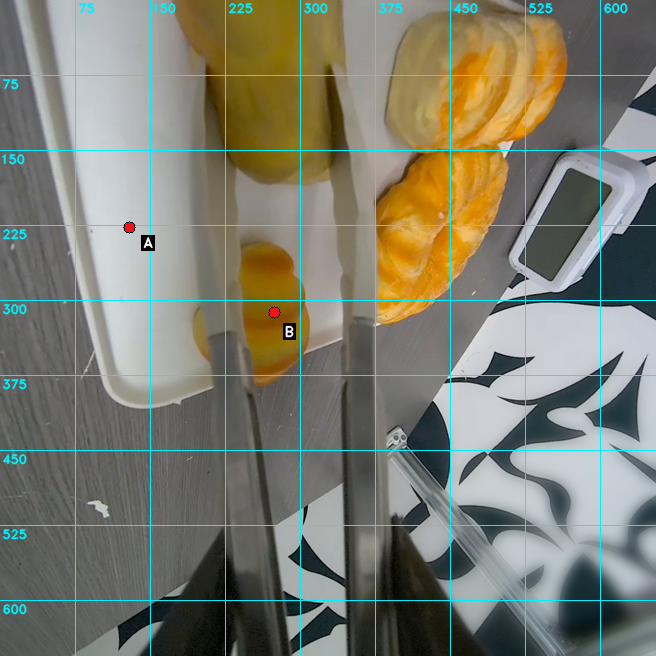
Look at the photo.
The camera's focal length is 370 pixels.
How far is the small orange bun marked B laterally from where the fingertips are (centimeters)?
1.8 centimetres left
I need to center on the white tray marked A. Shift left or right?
left
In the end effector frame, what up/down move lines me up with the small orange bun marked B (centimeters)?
0.7 centimetres up
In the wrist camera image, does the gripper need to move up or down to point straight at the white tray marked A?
up
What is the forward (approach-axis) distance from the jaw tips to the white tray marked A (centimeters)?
10.9 centimetres
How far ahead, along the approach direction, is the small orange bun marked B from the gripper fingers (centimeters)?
12.1 centimetres
